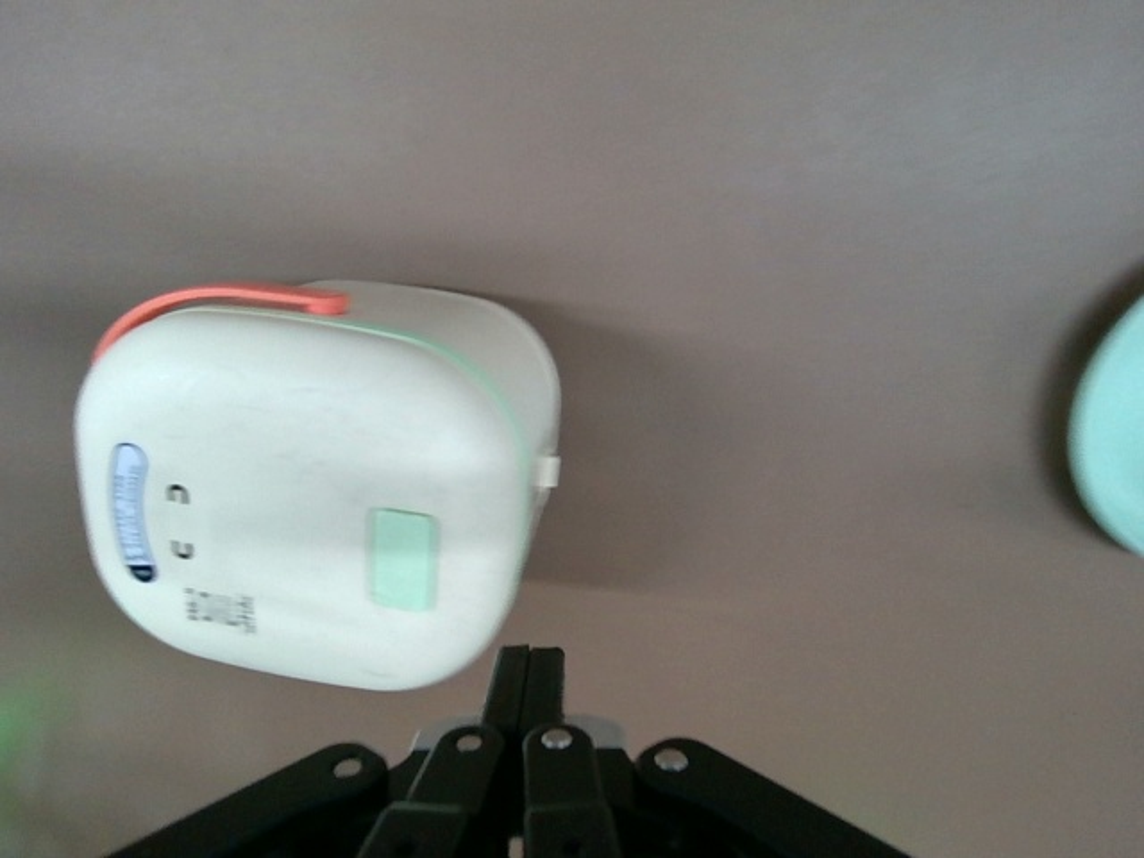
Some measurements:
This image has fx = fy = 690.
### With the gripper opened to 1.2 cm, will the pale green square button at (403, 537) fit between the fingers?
Nope

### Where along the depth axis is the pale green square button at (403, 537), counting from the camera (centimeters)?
27.2 cm

